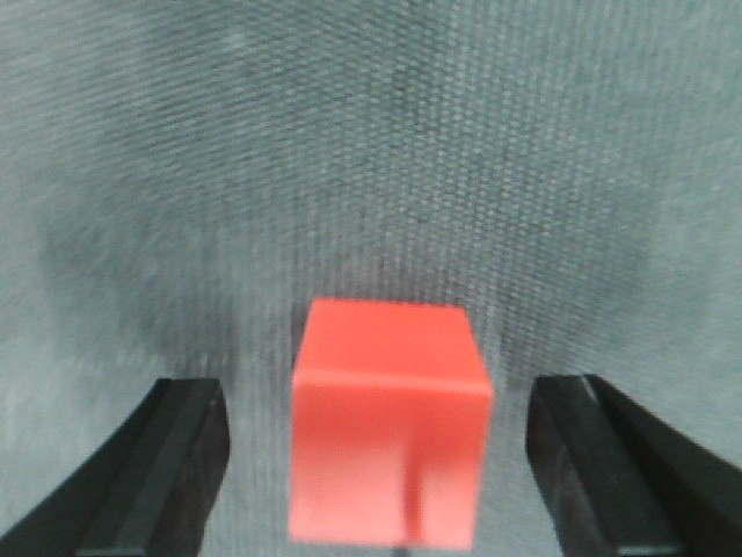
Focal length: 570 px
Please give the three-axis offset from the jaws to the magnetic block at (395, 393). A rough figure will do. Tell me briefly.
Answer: 0 cm to the right, 1 cm up and 2 cm back to get there.
